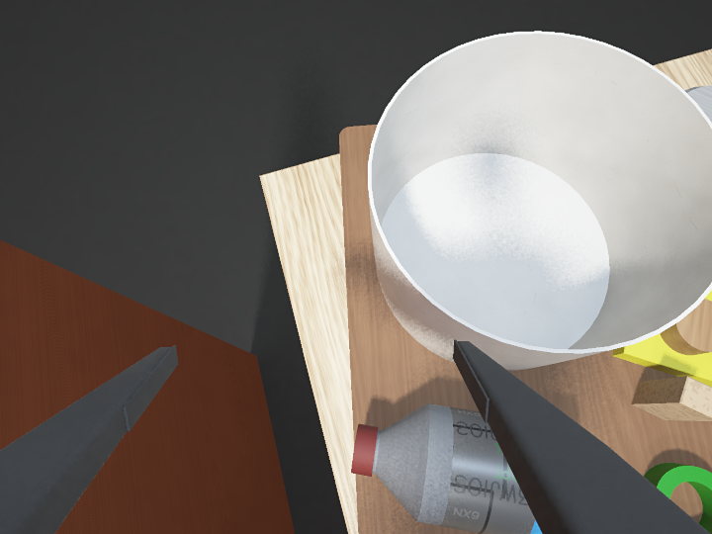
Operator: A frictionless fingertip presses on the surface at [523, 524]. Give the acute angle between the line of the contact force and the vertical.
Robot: Approx. 39 degrees.
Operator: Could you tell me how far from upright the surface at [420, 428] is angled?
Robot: Approx. 38 degrees.
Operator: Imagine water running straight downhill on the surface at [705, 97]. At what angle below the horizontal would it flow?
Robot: Approx. 0 degrees.
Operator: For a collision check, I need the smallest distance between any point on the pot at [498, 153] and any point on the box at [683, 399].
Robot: Approx. 4.6cm.
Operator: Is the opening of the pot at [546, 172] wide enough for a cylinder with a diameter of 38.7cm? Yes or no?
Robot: No.
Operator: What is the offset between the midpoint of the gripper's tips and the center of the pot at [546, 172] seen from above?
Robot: Approx. 15.1cm.
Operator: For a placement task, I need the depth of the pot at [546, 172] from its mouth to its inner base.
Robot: Approx. 12.6cm.
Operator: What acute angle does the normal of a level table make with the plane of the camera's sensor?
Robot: Approx. 72 degrees.
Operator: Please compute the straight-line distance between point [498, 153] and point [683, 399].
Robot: Approx. 22.3cm.
